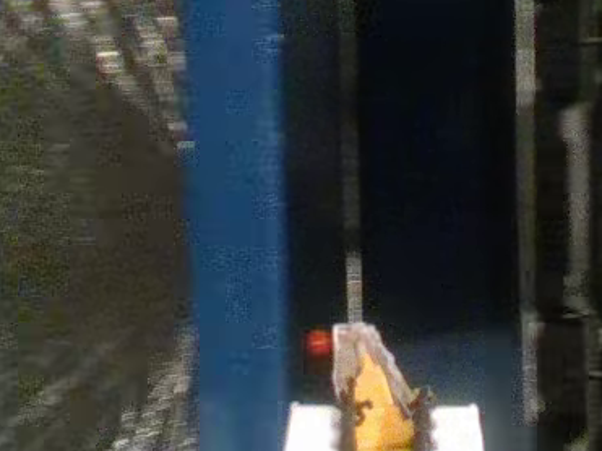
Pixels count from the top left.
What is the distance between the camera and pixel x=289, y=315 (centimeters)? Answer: 43.0 centimeters
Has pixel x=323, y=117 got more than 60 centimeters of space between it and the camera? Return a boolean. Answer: false
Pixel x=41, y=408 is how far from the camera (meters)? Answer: 0.331 meters
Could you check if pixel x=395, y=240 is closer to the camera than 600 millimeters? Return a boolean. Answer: true
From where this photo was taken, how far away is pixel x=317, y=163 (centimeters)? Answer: 43.3 centimeters
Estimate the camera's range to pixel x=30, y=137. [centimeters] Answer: 32.5 centimeters
